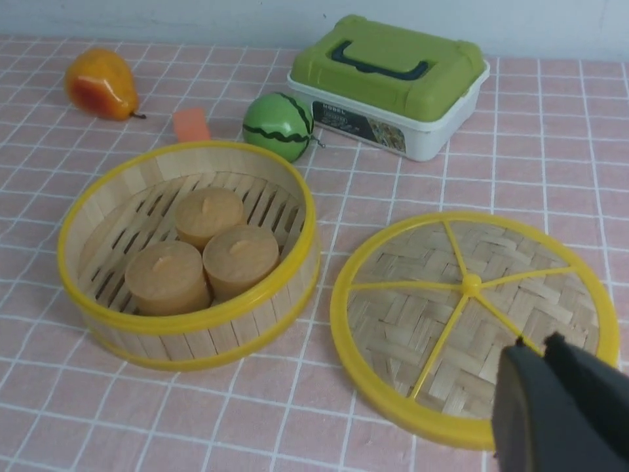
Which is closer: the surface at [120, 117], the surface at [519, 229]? the surface at [519, 229]
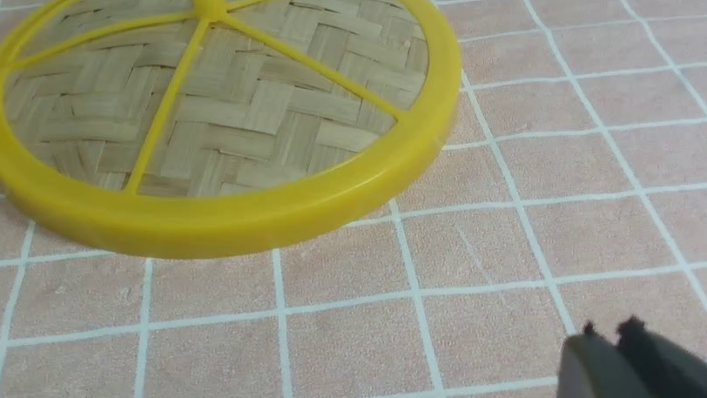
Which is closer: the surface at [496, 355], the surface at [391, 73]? the surface at [496, 355]
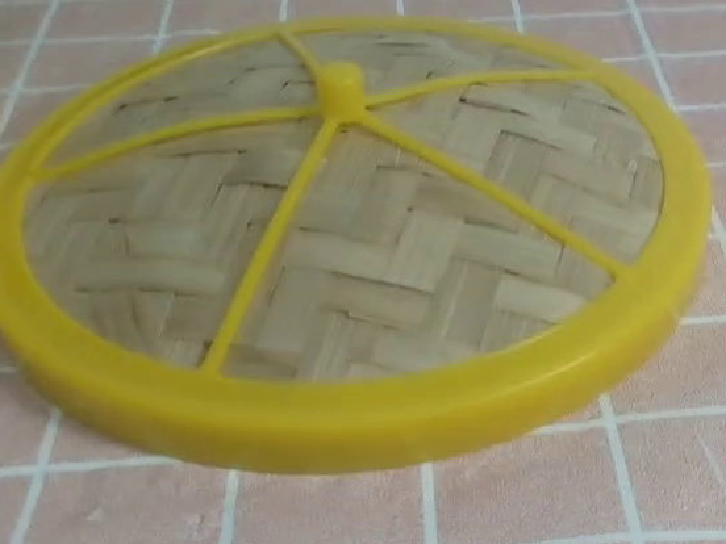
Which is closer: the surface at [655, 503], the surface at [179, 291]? the surface at [655, 503]
